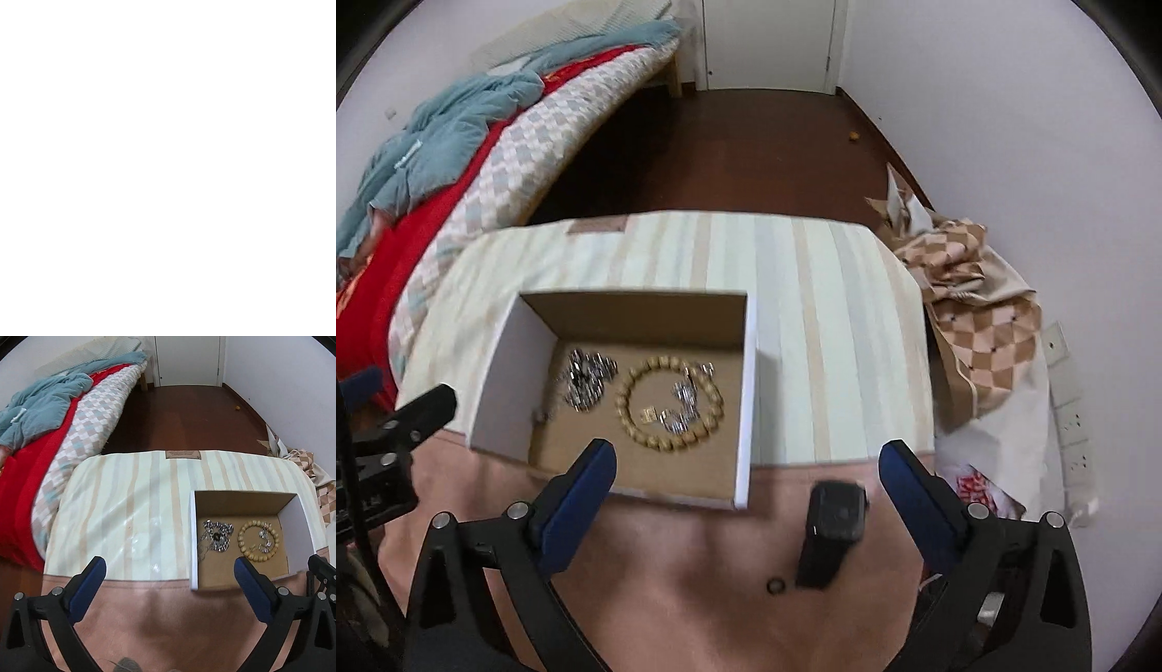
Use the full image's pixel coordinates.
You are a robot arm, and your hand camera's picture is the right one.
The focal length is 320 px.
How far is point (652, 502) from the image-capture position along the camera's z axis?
0.646 ft

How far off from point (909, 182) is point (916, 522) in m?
1.36

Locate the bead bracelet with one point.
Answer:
[669,402]

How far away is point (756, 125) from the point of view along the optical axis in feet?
4.28

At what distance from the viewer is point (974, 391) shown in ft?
1.49

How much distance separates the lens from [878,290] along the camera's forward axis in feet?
0.88

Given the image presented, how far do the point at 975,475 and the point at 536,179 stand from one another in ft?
3.30

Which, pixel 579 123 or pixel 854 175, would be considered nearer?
pixel 579 123

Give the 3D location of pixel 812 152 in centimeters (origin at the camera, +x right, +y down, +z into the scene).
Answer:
(29.2, -87.5, 118.5)

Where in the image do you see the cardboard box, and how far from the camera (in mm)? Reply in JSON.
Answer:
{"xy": [743, 372], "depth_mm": 164}

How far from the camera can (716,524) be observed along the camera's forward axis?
19.2cm

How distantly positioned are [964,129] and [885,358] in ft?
3.15

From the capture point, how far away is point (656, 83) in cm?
151.3

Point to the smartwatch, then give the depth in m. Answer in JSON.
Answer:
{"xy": [834, 528], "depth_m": 0.150}

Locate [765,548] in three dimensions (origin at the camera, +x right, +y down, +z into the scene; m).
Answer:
(0.012, 0.132, 0.185)

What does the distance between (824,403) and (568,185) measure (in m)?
1.40

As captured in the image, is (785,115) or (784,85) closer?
(785,115)

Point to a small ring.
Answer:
(775, 585)

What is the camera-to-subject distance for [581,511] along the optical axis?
2.94 inches

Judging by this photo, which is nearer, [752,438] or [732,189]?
[752,438]

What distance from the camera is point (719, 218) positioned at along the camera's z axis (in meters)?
0.32
